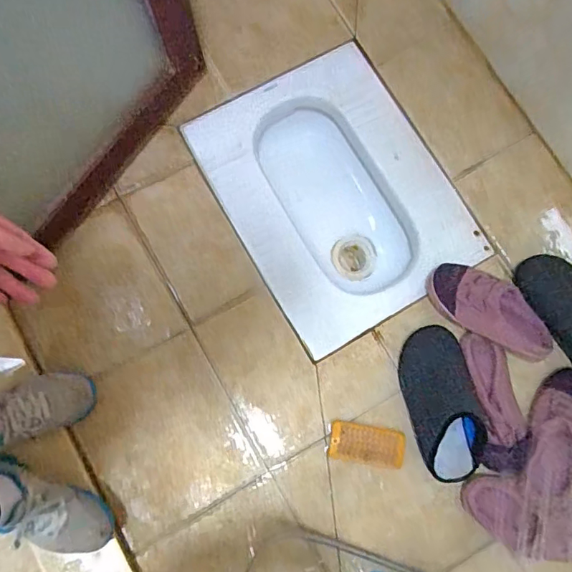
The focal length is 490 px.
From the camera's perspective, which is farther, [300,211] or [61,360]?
[300,211]

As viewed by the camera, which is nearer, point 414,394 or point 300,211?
point 414,394

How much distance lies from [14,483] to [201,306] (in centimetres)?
41.1

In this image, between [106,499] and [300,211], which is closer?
[106,499]

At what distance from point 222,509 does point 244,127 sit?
73.2cm

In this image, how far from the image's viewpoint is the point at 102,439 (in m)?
0.83

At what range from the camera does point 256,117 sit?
100.6cm

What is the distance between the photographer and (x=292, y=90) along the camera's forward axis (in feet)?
3.31

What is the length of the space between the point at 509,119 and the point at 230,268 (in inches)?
23.64

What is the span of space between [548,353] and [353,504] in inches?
17.06

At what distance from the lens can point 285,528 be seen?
85.6 centimetres

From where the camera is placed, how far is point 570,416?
82.7 centimetres

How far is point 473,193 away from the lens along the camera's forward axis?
96.7cm

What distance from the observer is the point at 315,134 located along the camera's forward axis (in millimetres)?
1026

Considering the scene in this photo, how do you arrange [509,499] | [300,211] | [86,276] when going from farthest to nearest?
[300,211]
[86,276]
[509,499]

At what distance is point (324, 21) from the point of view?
3.287 ft

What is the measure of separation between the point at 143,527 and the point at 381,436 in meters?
0.44

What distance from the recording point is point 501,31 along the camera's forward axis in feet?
2.87

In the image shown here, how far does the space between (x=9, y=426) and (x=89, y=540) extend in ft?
0.75

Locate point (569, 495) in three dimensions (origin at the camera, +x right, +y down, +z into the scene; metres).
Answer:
(0.476, 0.352, 0.821)

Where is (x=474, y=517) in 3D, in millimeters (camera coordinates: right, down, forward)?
(326, 402, 847)

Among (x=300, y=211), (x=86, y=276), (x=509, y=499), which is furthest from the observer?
(x=300, y=211)

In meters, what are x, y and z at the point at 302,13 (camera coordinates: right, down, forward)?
(0.033, -0.555, 0.994)
